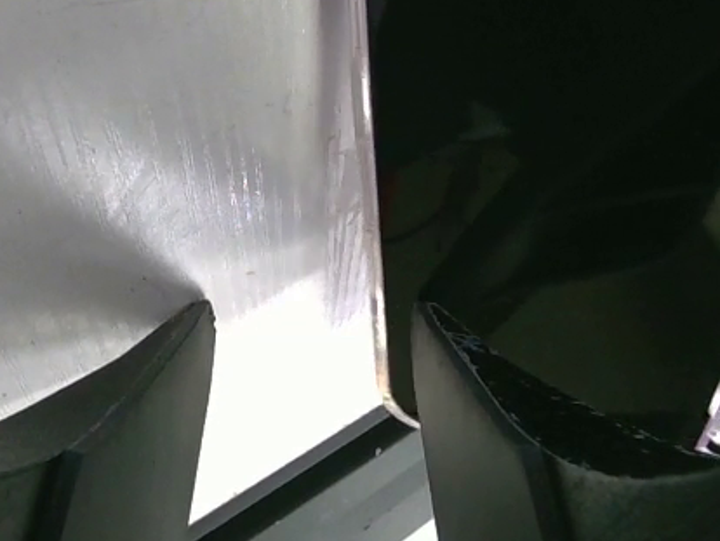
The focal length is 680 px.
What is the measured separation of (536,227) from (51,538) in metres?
0.106

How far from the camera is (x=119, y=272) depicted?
0.405 ft

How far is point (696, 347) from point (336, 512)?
18.0 cm

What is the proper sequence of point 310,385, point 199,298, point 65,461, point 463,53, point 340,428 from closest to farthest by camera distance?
1. point 65,461
2. point 463,53
3. point 199,298
4. point 310,385
5. point 340,428

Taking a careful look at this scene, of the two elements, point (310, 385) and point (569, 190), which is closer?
point (569, 190)

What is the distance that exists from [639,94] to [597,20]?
15 millimetres

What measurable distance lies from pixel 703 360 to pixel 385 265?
0.068 meters

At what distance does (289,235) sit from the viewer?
145 millimetres

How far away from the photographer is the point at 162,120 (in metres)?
0.106

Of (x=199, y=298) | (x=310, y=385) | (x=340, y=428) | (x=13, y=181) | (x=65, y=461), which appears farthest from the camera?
(x=340, y=428)

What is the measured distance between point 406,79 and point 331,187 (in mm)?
29

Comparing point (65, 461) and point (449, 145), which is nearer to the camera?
point (65, 461)

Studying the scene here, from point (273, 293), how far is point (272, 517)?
0.128 m

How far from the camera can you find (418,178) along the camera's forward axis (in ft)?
0.446

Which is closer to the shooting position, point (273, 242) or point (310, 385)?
point (273, 242)

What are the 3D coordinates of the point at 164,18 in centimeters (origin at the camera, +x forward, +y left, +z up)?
(9.3, 2.7, 3.4)

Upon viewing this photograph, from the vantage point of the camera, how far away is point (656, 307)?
0.470 ft

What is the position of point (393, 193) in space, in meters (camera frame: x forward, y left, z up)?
(0.139, -0.006, 0.014)

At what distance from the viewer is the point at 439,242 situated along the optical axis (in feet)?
0.479

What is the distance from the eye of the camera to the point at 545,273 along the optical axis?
146mm

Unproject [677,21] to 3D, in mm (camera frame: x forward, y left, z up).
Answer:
(110, -49, 38)

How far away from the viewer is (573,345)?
15.4 centimetres

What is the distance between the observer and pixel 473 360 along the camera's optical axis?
113 millimetres
